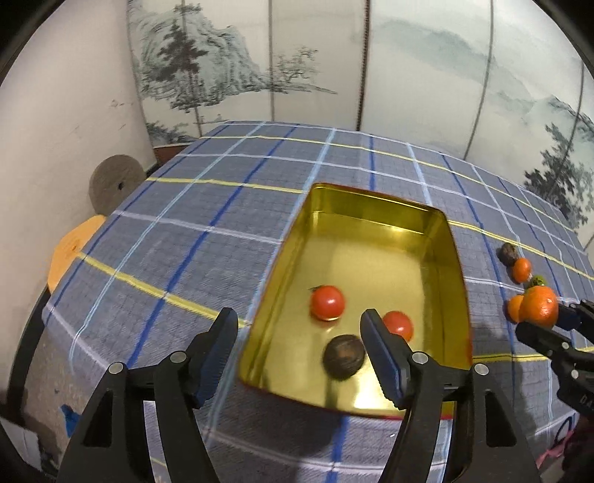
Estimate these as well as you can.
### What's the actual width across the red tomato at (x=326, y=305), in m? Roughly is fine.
Around 0.03 meters

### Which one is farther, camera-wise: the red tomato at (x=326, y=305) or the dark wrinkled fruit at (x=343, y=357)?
The red tomato

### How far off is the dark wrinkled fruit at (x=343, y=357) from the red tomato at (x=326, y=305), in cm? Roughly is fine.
Around 5 centimeters

